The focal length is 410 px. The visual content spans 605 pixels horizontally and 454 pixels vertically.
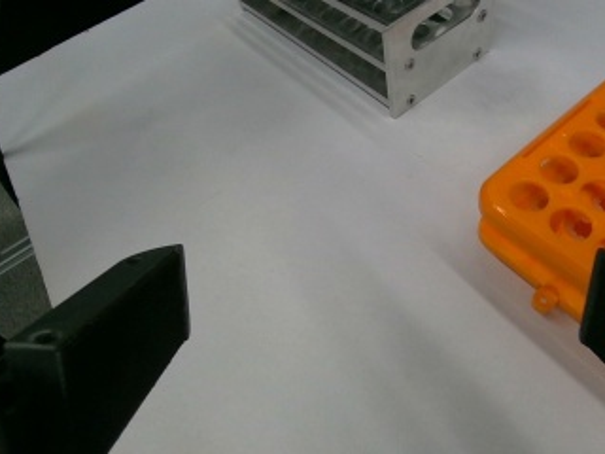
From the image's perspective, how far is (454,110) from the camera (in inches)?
11.49

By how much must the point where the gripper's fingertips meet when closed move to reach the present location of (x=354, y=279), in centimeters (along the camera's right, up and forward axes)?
(1.2, -2.2, 13.2)

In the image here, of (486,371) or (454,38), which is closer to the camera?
(486,371)

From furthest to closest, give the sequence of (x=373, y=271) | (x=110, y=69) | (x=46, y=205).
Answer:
(x=110, y=69), (x=46, y=205), (x=373, y=271)

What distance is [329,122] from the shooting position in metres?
0.32

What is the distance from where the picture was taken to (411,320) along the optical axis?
0.22 metres

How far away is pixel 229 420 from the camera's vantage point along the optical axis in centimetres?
21.9

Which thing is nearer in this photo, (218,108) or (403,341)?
(403,341)

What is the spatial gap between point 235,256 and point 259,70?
7.45 inches

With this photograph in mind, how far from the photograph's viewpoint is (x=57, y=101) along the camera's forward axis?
0.43 m

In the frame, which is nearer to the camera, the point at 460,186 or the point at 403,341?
the point at 403,341

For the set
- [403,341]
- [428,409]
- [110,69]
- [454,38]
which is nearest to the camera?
[428,409]

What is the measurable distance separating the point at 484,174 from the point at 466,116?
0.06 metres

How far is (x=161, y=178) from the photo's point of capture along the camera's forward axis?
0.33m

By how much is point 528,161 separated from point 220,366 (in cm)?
19.9

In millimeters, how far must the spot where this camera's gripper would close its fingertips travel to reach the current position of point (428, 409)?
124

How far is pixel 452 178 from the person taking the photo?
0.26 meters

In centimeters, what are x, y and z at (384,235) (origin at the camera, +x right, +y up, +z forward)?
(5.2, -0.5, 25.3)

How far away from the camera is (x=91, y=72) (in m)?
0.44

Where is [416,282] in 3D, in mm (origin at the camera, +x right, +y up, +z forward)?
(66, -32, 231)

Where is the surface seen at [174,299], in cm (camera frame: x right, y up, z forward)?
(-2.7, -1.5, 9.0)

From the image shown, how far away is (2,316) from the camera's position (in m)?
1.23

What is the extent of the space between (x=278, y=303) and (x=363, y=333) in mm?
55

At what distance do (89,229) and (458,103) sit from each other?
292 mm

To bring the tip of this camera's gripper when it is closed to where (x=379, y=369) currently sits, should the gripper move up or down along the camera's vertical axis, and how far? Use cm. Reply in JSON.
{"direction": "down", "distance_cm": 6.6}

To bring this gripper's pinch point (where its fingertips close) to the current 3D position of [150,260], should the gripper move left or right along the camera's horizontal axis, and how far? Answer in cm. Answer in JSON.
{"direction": "left", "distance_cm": 5.0}

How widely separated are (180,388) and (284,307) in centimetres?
7.3
